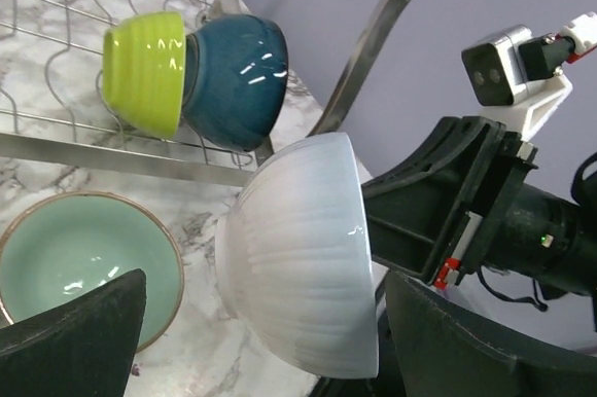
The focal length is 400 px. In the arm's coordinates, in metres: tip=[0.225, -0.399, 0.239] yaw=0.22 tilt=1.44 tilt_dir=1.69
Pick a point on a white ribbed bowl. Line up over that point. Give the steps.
White ribbed bowl: pixel (292, 241)
Going straight down, the gripper lands at: (101, 374)
Offset right in the picture ≈ 0.005 m
Offset up in the picture ≈ 0.013 m
Picture right, in the arm's axes = (cos(yaw), sin(yaw)) = (cos(0.22), sin(0.22)) = (0.976, 0.218)
Picture up, in the arm's axes = (-sin(yaw), cos(yaw)) = (-0.218, 0.976)
Move = offset right * picture right + offset up * picture up = 0.005 * (0.976, 0.218) + 0.013 * (-0.218, 0.976) = (0.002, 0.014) m
Goal = tip + move = (0.225, -0.399) + (0.002, 0.014) = (0.227, -0.385) m
Length of the move = sqrt(0.002^2 + 0.014^2) = 0.014 m
Lined up before moving (within 0.02 m)? 0.014 < 0.02, so yes
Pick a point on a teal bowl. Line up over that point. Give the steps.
Teal bowl: pixel (75, 241)
Going straight down, the gripper lands at: (101, 374)
Offset right in the picture ≈ -0.046 m
Offset up in the picture ≈ 0.089 m
Picture right, in the arm's axes = (cos(yaw), sin(yaw)) = (cos(0.22), sin(0.22)) = (0.976, 0.218)
Picture up, in the arm's axes = (-sin(yaw), cos(yaw)) = (-0.218, 0.976)
Move = offset right * picture right + offset up * picture up = -0.046 * (0.976, 0.218) + 0.089 * (-0.218, 0.976) = (-0.064, 0.077) m
Goal = tip + move = (0.225, -0.399) + (-0.064, 0.077) = (0.161, -0.322) m
Length of the move = sqrt((-0.064)^2 + 0.077^2) = 0.100 m
Lined up before moving (within 0.02 m)? 0.100 >= 0.02, so no
